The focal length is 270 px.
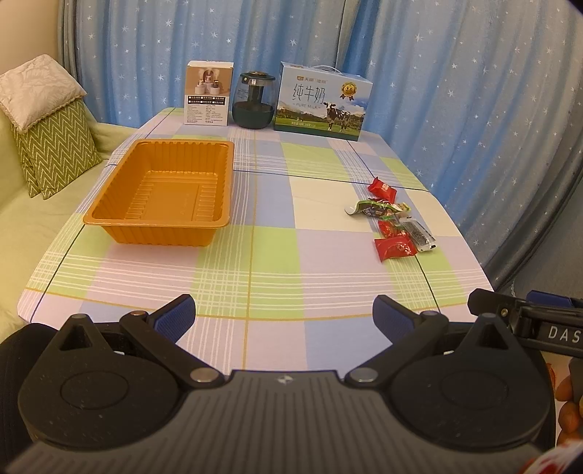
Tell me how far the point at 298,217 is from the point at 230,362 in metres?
0.29

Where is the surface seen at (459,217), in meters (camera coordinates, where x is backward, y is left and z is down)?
(-1.173, -0.881, -0.068)

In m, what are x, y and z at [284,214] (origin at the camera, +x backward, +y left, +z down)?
(-0.487, 0.001, -0.029)

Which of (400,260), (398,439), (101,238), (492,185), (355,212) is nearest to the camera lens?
(398,439)

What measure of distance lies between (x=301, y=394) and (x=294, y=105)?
79.9 cm

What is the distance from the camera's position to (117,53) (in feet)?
3.08

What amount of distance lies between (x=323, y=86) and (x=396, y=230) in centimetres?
48.6

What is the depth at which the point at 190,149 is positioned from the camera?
1.704ft

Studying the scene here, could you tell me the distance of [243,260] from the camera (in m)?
0.39

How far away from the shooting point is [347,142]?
31.89 inches

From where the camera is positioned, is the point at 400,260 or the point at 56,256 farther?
the point at 400,260

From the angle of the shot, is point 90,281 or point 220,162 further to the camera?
point 220,162

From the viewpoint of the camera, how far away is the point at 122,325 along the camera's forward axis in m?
0.08

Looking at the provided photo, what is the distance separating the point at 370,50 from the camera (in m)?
0.78

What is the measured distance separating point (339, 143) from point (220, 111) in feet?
1.22

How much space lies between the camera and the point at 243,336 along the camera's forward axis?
302mm

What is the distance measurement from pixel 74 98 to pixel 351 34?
4.057 feet

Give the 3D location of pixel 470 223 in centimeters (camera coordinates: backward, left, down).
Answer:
(-113.3, -92.6, -3.6)

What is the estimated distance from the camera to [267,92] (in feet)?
2.44

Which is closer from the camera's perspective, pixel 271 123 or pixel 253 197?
pixel 253 197

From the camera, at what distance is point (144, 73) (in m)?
1.03

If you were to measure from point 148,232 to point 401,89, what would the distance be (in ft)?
3.19

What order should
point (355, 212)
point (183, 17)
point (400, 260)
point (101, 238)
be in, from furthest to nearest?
point (183, 17) → point (355, 212) → point (400, 260) → point (101, 238)
